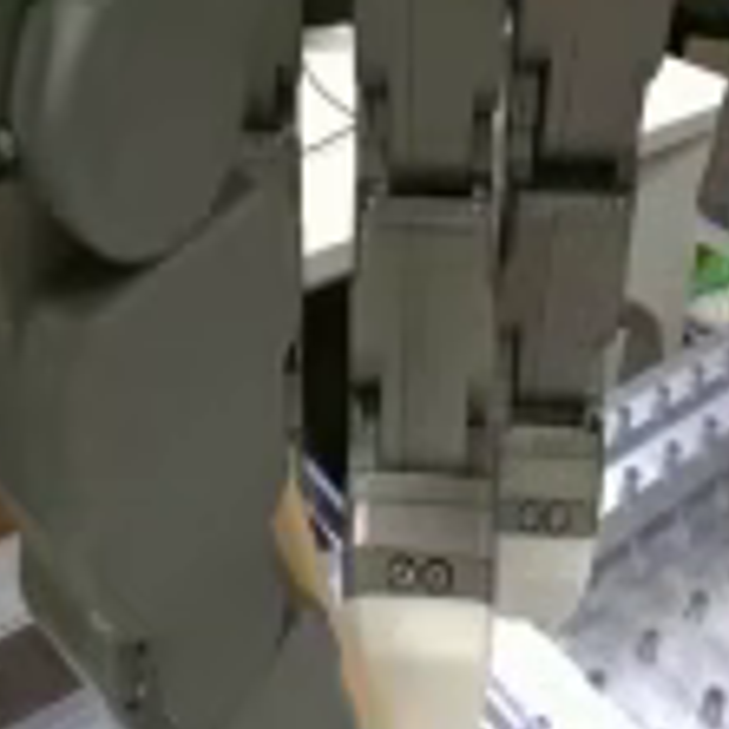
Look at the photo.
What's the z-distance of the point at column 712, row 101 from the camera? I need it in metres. 0.876 metres from the camera.
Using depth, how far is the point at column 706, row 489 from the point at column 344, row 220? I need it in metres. ~0.366 metres
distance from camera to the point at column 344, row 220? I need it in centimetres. Depth: 66.1 centimetres.
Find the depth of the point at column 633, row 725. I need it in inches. Somewhere near 10.4 inches.
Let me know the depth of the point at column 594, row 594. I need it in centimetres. 30.5 centimetres.
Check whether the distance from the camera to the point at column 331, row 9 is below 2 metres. yes
